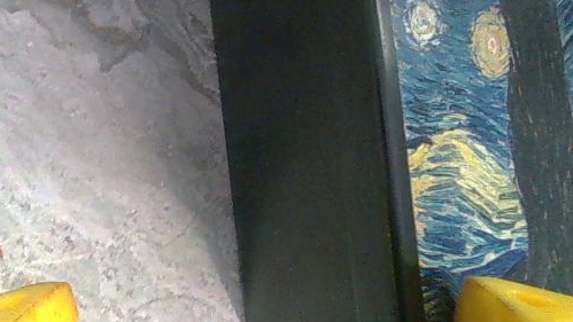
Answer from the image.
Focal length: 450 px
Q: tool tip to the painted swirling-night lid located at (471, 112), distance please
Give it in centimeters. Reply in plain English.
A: Straight-line range from the fingertips to the painted swirling-night lid located at (471, 112): 6.0 centimeters.
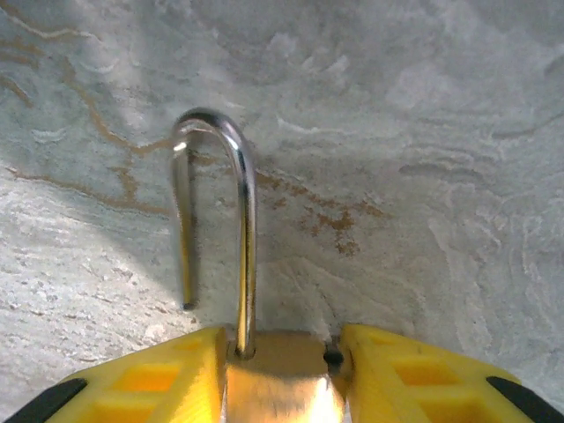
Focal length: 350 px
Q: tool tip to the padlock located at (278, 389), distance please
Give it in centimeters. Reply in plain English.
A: Straight-line range from the fingertips to the padlock located at (278, 389): 2.2 centimeters.
